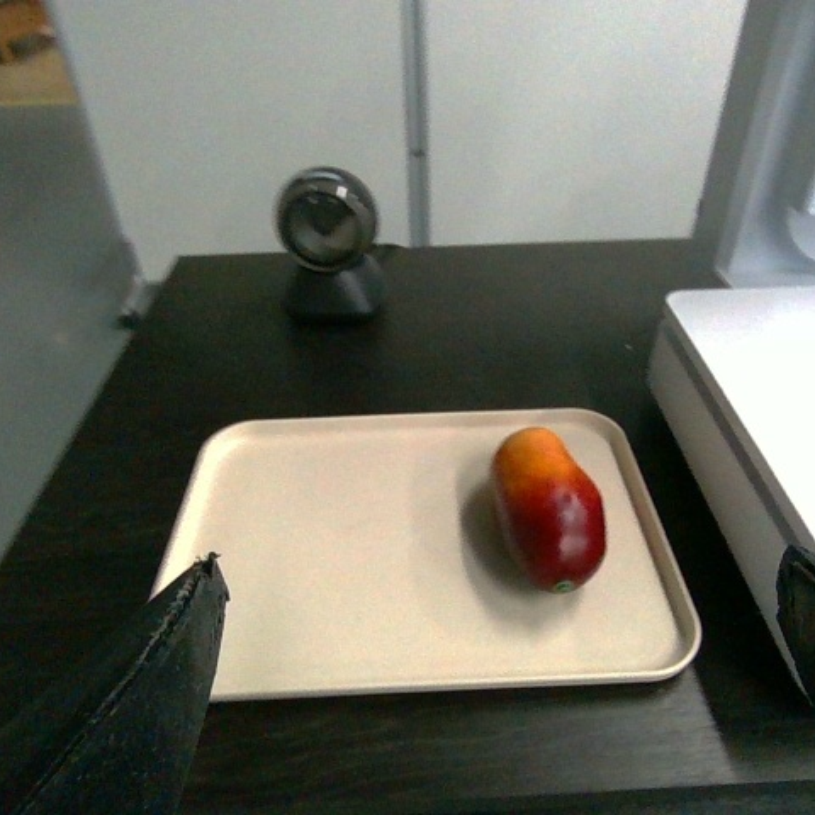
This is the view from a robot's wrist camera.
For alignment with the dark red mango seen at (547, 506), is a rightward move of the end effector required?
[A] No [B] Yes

B

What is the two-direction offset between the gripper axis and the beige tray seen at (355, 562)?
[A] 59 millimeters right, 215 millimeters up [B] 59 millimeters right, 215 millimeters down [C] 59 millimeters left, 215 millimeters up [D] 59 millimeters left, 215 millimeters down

D

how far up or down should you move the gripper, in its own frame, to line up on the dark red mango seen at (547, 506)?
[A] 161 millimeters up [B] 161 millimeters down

B

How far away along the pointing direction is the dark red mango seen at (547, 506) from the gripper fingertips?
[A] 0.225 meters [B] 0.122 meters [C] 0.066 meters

A

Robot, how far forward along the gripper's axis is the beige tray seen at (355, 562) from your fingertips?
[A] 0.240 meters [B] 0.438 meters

A

